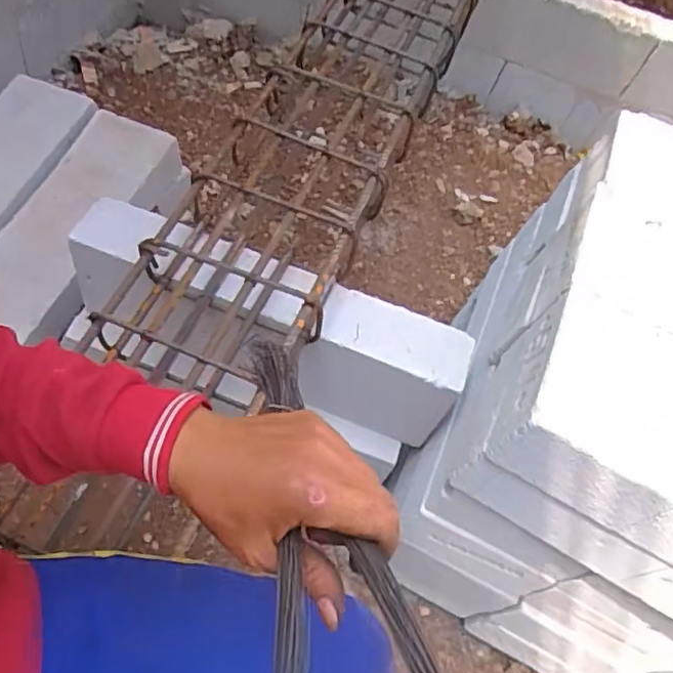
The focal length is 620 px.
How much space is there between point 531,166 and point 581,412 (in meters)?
1.247

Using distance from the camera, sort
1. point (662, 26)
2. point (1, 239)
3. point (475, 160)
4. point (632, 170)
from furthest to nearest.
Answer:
point (475, 160), point (662, 26), point (1, 239), point (632, 170)

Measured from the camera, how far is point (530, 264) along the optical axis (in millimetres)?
948

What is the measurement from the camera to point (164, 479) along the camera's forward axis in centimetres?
33.8

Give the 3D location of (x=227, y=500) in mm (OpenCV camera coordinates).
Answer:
(-58, 86, 323)

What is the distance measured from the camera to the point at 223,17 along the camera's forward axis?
183.5 centimetres

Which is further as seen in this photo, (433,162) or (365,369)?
(433,162)

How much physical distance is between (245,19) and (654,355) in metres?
1.612

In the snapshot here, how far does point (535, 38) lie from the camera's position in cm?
155.8

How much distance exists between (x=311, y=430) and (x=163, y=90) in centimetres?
153.5

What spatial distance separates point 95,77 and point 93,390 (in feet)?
5.329

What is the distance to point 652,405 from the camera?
0.636 metres

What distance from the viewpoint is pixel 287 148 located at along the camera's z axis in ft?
2.934

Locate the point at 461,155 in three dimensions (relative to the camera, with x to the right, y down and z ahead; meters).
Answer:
(0.326, -0.485, 1.669)

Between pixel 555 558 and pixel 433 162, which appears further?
pixel 433 162

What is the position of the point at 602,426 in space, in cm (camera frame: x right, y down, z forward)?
(24.8, 8.4, 60.9)

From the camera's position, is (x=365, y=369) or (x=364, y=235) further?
(x=364, y=235)

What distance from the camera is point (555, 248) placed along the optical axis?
2.770ft

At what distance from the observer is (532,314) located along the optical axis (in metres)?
0.783

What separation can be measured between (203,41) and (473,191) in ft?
2.937

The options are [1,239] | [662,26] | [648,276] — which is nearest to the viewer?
[648,276]

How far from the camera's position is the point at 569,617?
880 millimetres

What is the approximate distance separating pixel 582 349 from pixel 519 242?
46.5 centimetres
